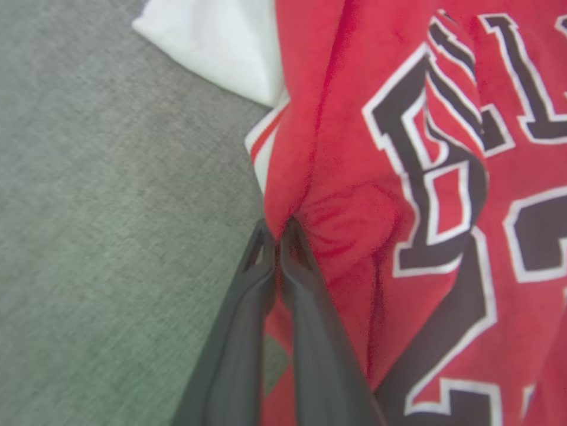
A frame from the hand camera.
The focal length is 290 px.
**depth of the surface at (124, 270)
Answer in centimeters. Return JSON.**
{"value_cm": 9.7}

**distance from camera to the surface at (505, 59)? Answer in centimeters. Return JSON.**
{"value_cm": 10.1}

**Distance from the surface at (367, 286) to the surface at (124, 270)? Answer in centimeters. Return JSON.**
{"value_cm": 7.9}

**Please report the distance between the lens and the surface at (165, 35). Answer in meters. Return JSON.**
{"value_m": 0.096}

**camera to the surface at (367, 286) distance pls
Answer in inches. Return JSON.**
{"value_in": 3.5}

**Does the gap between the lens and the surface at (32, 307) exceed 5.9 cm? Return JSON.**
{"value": true}

